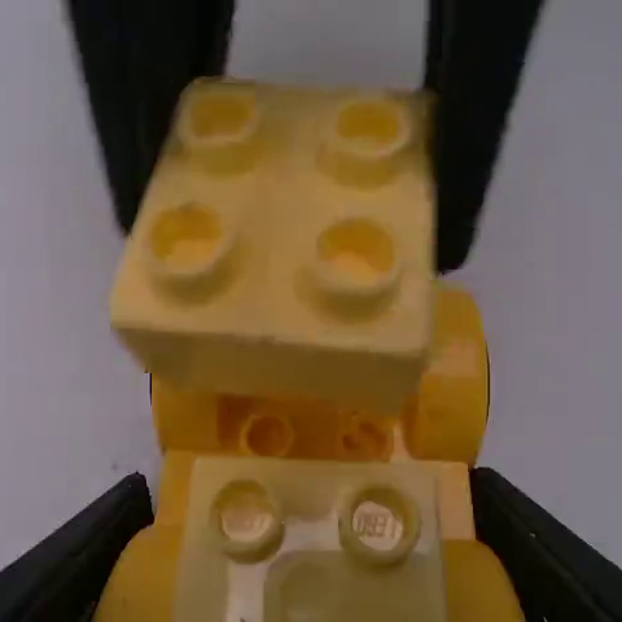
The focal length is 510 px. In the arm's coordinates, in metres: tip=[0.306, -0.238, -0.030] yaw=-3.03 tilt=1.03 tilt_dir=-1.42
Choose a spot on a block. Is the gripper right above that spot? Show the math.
Block: pixel (272, 272)
Going straight down, the gripper lands at: (310, 499)
Error right in the image ≈ -0.001 m
Error up in the image ≈ 0.008 m
Image right, in the arm's axes = (cos(yaw), sin(yaw)) = (cos(-3.03), sin(-3.03)) = (-0.994, -0.111)
Image up, in the arm's axes = (-sin(yaw), cos(yaw)) = (0.111, -0.994)
Move = error right * image right + error up * image up = -0.001 * (-0.994, -0.111) + 0.008 * (0.111, -0.994) = (0.002, -0.008) m
Goal = tip + move = (0.306, -0.238) + (0.002, -0.008) = (0.308, -0.246) m
Length of the move = sqrt(0.002^2 + (-0.008)^2) = 0.008 m
Lined up (within 0.02 m)? 0.008 < 0.02, so yes
